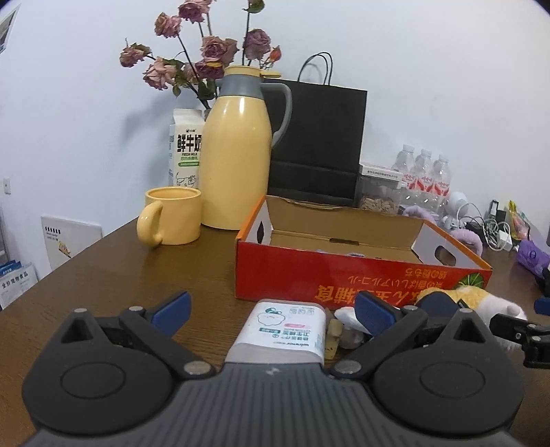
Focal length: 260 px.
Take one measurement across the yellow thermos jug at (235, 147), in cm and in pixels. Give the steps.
Actual size ≈ 13.3 cm
Edges: (202, 137), (270, 159)
Size in pixels = √((270 - 202)² + (159 - 137)²) = 71 px
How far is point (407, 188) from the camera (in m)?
0.620
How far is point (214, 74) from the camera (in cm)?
44.8
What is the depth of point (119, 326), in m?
0.082
